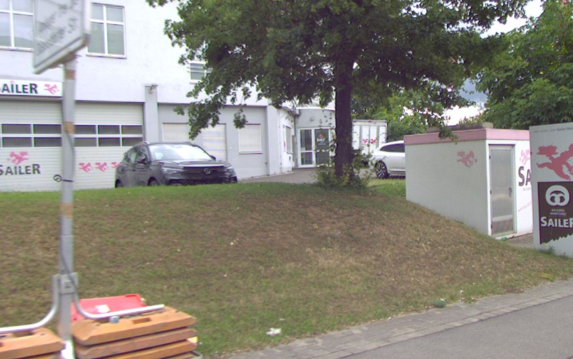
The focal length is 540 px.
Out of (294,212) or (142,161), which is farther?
(142,161)

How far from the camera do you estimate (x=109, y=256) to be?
5949 mm

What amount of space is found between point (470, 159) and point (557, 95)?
16.0 feet

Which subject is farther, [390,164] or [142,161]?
[390,164]

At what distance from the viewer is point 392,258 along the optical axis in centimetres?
758

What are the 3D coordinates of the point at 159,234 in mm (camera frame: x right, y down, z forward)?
(-1550, 653, 6676)

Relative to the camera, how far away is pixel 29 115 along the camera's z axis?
21665 mm

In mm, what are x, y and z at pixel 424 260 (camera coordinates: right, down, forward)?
(2015, 1133, 7756)

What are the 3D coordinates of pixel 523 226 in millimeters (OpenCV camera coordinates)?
(6139, 1183, 13665)

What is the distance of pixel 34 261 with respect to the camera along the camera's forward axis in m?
5.57

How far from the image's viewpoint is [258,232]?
740 centimetres

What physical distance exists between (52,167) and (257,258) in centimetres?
1784

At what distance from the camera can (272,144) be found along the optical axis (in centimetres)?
2665

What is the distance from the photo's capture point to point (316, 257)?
7116mm

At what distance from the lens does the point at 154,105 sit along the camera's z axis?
23761mm

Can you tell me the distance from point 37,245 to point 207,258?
1813 millimetres

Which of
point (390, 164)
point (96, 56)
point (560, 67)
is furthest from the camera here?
point (96, 56)

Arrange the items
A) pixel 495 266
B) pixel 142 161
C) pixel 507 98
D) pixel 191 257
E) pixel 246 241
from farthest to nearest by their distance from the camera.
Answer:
pixel 507 98 > pixel 142 161 > pixel 495 266 > pixel 246 241 > pixel 191 257

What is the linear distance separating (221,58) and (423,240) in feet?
17.9

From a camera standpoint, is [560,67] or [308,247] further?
[560,67]

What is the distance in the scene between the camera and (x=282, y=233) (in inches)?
295

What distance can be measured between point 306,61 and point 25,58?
627 inches

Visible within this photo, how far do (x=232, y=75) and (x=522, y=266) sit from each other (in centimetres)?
603
